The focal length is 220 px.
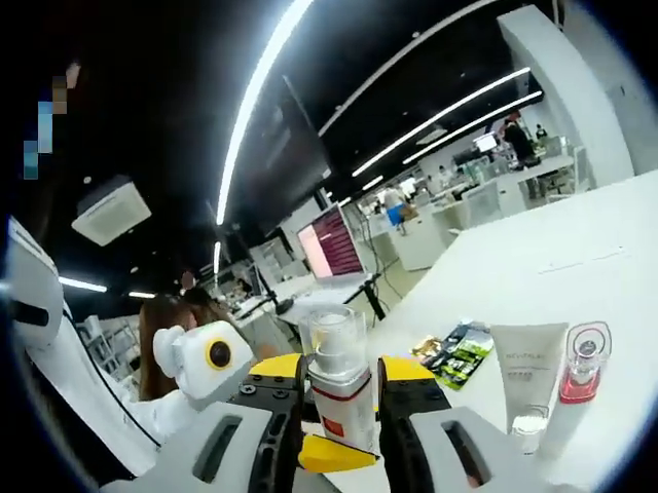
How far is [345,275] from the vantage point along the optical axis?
2.444 feet

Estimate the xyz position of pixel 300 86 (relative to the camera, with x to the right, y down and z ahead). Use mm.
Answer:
(-491, -2005, 1938)

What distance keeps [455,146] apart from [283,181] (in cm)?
559.0

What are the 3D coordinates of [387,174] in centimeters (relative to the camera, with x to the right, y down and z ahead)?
(111.4, -208.3, 508.4)

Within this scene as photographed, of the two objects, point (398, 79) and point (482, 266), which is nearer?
point (482, 266)

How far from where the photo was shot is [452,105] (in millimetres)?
3377

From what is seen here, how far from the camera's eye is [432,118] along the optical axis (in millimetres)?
3783

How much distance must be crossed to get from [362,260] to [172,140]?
232.1 centimetres

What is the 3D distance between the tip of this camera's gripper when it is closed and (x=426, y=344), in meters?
0.362

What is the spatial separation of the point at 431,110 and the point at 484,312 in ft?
15.643

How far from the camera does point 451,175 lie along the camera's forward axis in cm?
476.6

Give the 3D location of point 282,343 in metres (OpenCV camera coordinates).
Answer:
(-0.514, 0.736, 1.703)

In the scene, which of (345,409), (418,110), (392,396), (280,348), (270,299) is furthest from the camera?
(418,110)

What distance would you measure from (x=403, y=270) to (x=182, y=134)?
356.7 centimetres

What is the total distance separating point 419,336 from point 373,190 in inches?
197.94

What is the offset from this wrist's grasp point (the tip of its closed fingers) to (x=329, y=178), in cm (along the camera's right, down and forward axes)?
(-4.3, -24.9, 37.8)

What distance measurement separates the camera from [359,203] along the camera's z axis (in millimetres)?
5133

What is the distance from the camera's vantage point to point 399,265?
3764mm

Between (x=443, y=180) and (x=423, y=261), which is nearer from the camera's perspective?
(x=423, y=261)

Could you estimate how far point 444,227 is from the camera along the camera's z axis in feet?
8.162

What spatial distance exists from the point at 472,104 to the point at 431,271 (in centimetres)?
513.6

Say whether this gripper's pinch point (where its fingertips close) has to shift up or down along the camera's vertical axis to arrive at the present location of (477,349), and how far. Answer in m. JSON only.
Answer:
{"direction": "down", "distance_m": 0.111}

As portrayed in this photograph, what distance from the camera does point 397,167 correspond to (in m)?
5.062

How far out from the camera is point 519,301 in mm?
342

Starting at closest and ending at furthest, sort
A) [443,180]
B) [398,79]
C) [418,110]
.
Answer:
[398,79], [418,110], [443,180]

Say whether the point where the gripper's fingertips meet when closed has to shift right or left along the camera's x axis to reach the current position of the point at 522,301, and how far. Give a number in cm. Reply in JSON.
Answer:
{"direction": "right", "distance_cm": 36.7}
